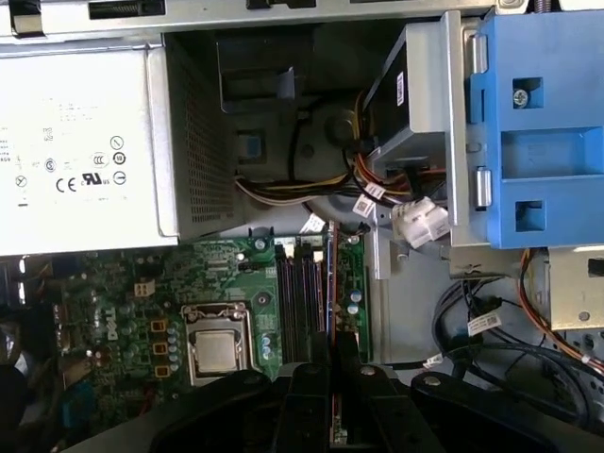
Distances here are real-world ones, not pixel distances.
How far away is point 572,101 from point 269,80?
0.11 meters

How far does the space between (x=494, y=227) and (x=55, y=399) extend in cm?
28.3

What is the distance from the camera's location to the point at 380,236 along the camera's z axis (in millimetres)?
294

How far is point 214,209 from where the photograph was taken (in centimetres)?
20.8

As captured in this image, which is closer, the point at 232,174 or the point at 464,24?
the point at 464,24

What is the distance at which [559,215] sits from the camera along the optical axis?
0.434 ft

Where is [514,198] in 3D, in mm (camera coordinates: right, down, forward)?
(76, -11, 132)

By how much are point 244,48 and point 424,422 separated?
0.445ft

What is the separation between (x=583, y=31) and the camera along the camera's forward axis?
0.13 meters

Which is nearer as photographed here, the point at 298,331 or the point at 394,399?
the point at 394,399

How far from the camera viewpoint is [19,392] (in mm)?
214

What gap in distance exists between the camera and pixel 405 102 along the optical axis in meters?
0.15

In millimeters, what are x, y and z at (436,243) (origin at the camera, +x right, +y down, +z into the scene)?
(59, 6, 164)

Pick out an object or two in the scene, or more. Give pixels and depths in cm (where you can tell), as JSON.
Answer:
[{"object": "CPU socket", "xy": [217, 344], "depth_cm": 29.1}, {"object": "ram", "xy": [329, 283]}]

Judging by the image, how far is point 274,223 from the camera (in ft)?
0.98

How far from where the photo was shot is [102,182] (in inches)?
5.71

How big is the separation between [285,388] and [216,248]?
19.3 centimetres

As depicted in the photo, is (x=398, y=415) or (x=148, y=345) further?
(x=148, y=345)
